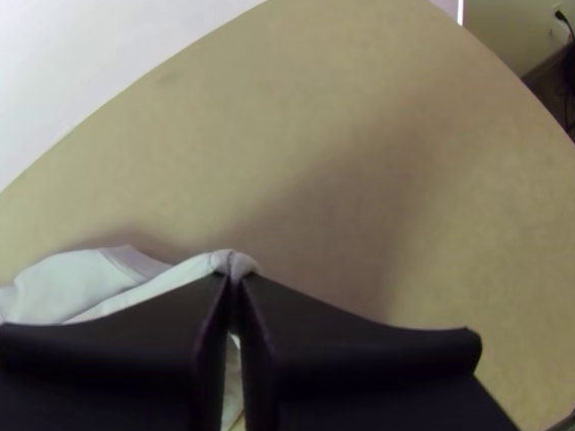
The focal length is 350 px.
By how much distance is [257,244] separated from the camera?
278 mm

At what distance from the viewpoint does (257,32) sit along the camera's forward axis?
36.7cm

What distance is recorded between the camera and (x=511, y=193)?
0.227m

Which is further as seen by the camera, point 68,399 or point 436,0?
point 436,0

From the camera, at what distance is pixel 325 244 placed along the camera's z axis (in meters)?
0.262

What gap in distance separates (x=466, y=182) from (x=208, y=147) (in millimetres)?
235

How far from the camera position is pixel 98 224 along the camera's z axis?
34.0 cm

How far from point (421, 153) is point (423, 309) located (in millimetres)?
119

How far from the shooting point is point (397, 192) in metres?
0.258

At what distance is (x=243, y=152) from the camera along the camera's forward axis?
31.3cm

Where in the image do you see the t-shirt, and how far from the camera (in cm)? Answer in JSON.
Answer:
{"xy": [75, 286], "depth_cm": 28.0}

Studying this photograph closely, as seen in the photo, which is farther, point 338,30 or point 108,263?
point 338,30

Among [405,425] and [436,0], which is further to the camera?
[436,0]

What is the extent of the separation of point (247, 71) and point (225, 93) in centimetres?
3.4

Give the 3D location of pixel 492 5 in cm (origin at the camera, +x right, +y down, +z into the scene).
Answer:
(51.3, -47.2, 60.5)

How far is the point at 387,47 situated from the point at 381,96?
2.44 inches

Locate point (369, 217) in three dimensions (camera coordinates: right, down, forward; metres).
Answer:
(0.062, 0.002, 0.258)

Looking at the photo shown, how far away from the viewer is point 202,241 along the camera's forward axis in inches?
11.56
